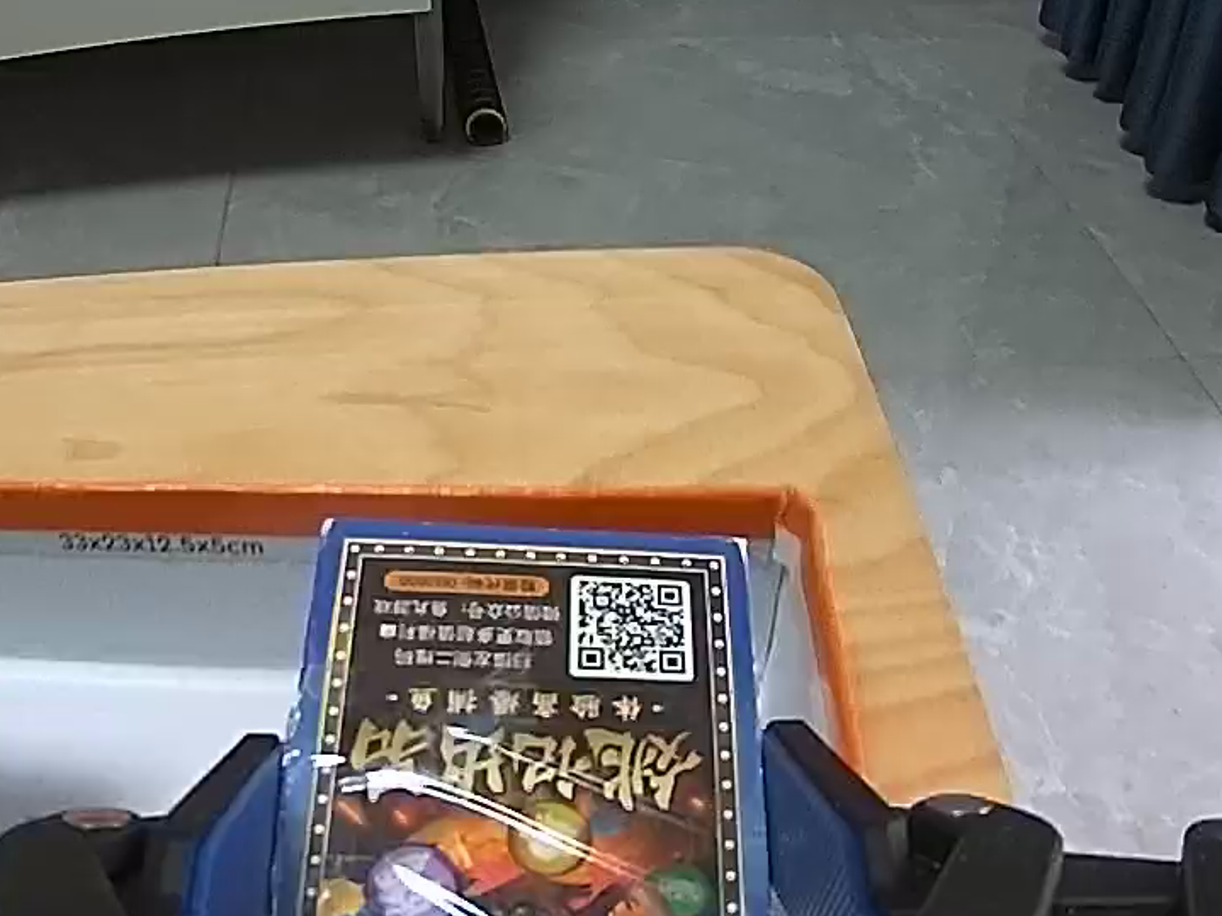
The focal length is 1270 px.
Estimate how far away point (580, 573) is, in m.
0.145
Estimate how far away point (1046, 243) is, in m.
1.051
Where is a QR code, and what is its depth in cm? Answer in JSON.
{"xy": [636, 629], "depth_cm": 14.0}
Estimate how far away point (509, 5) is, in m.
1.410
